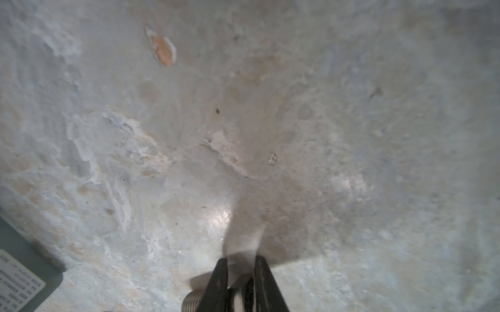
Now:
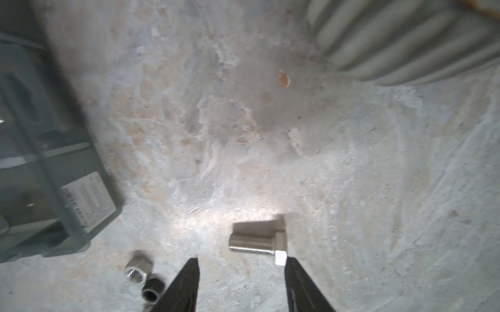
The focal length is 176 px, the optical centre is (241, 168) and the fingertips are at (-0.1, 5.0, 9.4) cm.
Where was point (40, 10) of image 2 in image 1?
out of view
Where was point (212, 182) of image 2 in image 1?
[140, 234]
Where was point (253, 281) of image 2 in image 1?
out of view
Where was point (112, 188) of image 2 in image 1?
[43, 255]
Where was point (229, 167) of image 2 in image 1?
[150, 212]
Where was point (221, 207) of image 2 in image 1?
[166, 262]
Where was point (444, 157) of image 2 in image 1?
out of view
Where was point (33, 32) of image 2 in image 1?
out of view
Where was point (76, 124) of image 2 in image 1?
out of view
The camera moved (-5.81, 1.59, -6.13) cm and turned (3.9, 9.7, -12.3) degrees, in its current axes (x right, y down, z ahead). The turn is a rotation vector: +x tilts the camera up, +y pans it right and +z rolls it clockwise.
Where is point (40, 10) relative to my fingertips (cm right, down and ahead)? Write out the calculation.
In image 1: out of view, so can't triangulate
Depth by eye ≈ 12.2 cm
Right of the camera ≈ -13.8 cm
Down from the camera ≈ -10.3 cm
Offset = (right, down, depth) − fingertips = (-13.8, -10.3, 12.2) − (-0.1, 5.0, 9.4) = (-13.7, -15.3, 2.8) cm
Between the fingers? no
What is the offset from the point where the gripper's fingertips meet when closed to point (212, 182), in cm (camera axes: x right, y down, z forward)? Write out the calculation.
In image 1: (140, 234)
Lens distortion: small
Corrected for the turn = (140, 234) rotated by (-3.9, -9.7, 12.3) degrees = (76, 227)
Disparity in x = 76 − 212 = -136 px
Pixels from centre = 76 − 241 = -165 px
Depth = (focal length × move right − pixels from centre × move ahead) ÷ disparity = (176 × (-5.81) − (-165) × (-6.13)) ÷ (-136) = (-1022.56 − 1011.45) ÷ (-136) = -2034.01 ÷ (-136) = 15.0 cm
Right of the camera = (x − centre x) × depth ÷ focal length = (212 − 241) × 15.0 ÷ 176 = -2.5 cm
Down from the camera = (y − centre y) × depth ÷ focal length = (182 − 168) × 15.0 ÷ 176 = 1.2 cm
Offset = (right, down, depth) − fingertips = (-2.5, 1.2, 15.0) − (-0.1, 5.0, 9.4) = (-2.4, -3.8, 5.6) cm
Between the fingers? no
